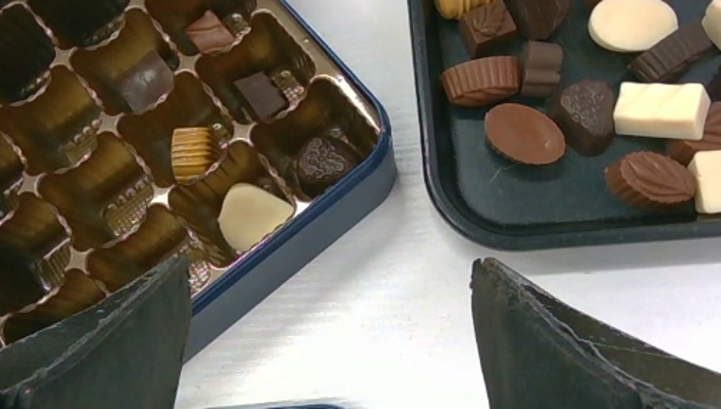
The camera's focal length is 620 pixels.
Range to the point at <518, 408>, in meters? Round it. 0.11
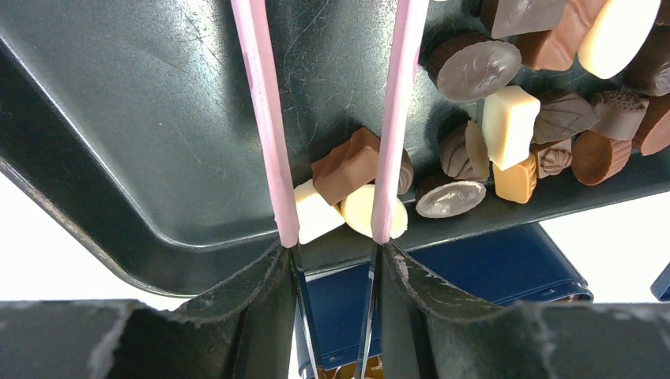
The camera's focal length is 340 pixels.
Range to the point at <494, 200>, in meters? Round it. 0.20
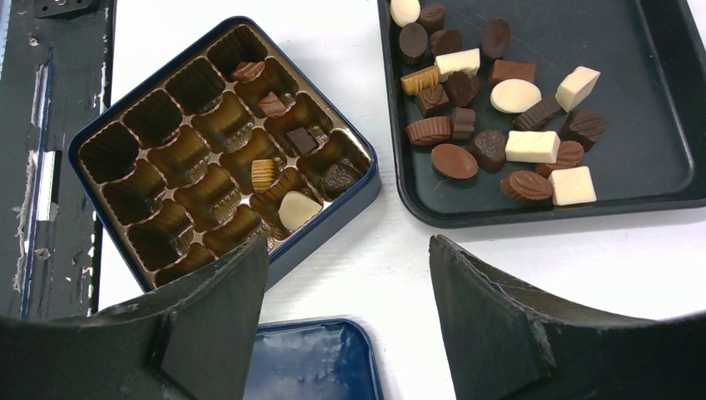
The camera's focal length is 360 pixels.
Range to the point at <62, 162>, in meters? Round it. 0.34
